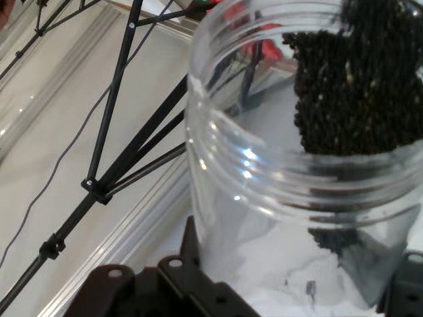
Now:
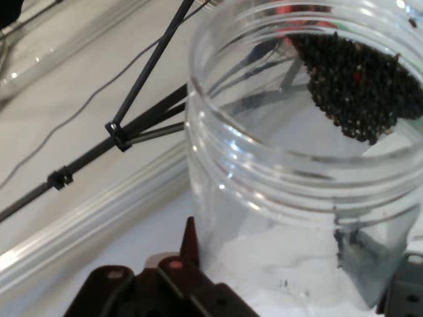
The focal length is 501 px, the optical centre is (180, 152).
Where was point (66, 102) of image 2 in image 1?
[52, 153]
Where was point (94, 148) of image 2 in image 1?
[77, 209]
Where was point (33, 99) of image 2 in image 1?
[20, 158]
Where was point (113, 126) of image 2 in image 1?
[89, 183]
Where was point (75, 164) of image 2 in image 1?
[64, 229]
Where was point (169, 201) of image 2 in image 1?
[169, 233]
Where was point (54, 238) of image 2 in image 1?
[67, 301]
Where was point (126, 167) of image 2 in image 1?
[121, 207]
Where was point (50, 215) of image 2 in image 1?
[61, 274]
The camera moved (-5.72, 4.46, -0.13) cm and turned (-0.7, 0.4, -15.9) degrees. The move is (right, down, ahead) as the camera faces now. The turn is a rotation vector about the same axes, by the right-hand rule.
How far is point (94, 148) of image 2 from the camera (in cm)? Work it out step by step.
Same point in image 1: (77, 209)
Lens distortion: small
Corrected for the turn = (77, 209) rotated by (0.7, -0.4, 15.9) degrees = (63, 172)
Shift in x = 63 - 94 = -31 px
Pixels from centre = 63 - 180 = -117 px
Depth = (focal length · move right - pixels from centre · move ahead) / shift = (501 · (-5.72) - (-117) · (-0.13)) / (-31) = (-2865.72 - 15.21) / (-31) = -2880.93 / (-31) = 92.9 cm
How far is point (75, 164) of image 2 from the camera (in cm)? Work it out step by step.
Same point in image 1: (64, 229)
Lens distortion: small
Corrected for the turn = (64, 229) rotated by (0.7, -0.4, 15.9) degrees = (45, 188)
Shift in x = 45 - 75 = -30 px
Pixels from centre = 45 - 180 = -135 px
Depth = (focal length · move right - pixels from centre · move ahead) / shift = (501 · (-5.72) - (-135) · (-0.13)) / (-30) = (-2865.72 - 17.55) / (-30) = -2883.27 / (-30) = 96.1 cm
